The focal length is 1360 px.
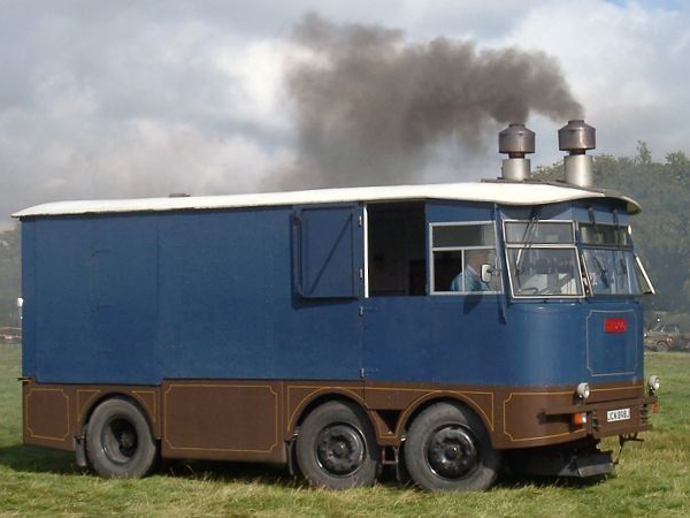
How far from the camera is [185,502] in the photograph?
14.0 meters

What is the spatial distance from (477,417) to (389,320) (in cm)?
145

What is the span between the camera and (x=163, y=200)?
16720 mm

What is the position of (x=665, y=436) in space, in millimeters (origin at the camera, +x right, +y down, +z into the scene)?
(4479, 2485, 19045)

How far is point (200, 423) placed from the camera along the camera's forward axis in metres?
16.1

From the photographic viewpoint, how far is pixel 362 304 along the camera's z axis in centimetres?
1517

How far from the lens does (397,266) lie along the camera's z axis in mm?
16109

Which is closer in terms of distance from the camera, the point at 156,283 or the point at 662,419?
the point at 156,283

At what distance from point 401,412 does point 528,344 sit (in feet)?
5.54

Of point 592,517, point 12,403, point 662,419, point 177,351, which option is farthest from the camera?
point 12,403

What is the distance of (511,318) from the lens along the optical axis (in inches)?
562

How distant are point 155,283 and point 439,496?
183 inches

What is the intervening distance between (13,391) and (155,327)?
15.3 m

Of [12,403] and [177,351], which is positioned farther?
[12,403]

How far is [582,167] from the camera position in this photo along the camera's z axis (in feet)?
54.7

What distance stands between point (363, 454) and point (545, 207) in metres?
3.39

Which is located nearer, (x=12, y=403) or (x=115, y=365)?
(x=115, y=365)

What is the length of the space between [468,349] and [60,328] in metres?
5.66

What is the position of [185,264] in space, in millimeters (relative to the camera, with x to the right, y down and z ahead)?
(-1924, 63, 16454)

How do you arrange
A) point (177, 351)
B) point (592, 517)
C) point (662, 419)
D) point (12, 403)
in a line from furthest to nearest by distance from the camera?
point (12, 403) > point (662, 419) > point (177, 351) > point (592, 517)

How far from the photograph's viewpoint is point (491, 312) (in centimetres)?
1441

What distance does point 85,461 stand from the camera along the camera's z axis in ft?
56.1

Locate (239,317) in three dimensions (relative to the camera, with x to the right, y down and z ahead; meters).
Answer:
(-1.24, 0.68, 16.00)
